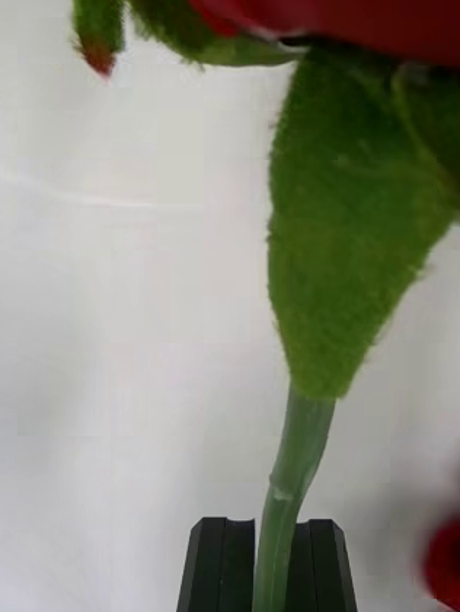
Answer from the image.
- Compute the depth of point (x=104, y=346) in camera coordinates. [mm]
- The camera is 185 mm from point (x=104, y=346).
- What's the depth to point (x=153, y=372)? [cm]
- It's 19.0 cm away.
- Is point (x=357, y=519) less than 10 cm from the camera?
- No.
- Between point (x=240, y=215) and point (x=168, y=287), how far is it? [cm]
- The distance is about 3.2 cm.
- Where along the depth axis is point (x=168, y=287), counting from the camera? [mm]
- 180 mm or so.
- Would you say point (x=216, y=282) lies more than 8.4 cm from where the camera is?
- Yes.
